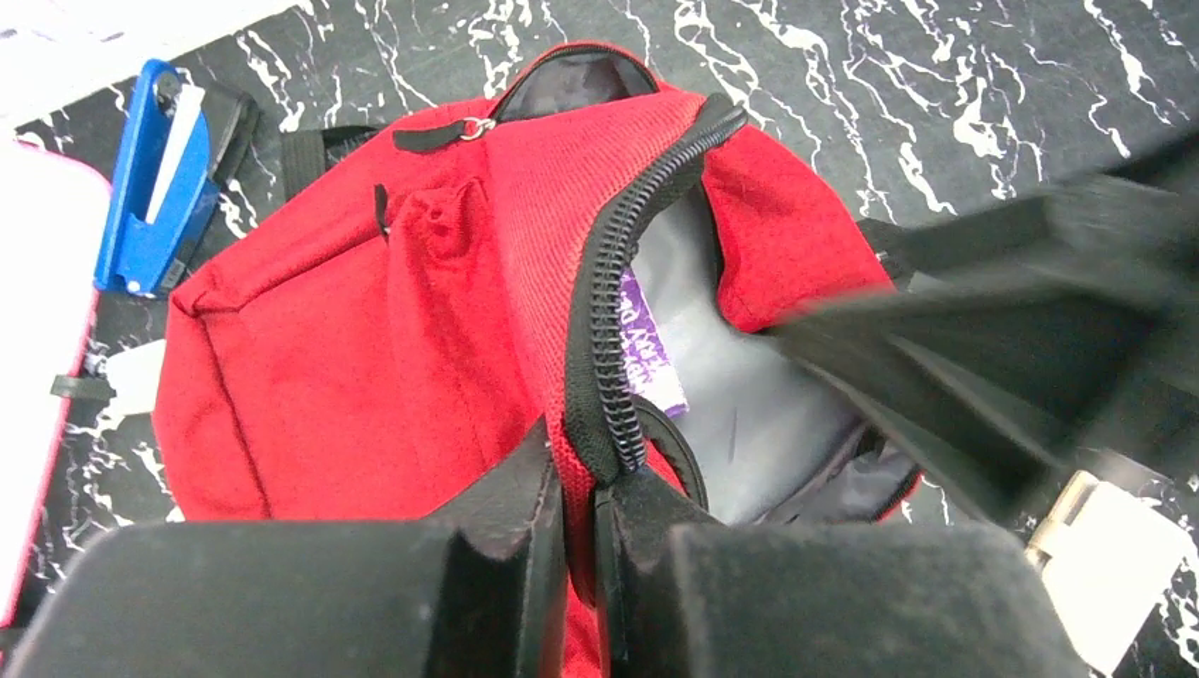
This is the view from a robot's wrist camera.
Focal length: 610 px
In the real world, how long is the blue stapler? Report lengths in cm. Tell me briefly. Estimated 13.7 cm.
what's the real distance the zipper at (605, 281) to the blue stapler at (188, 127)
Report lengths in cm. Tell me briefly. Looks like 39.9 cm.
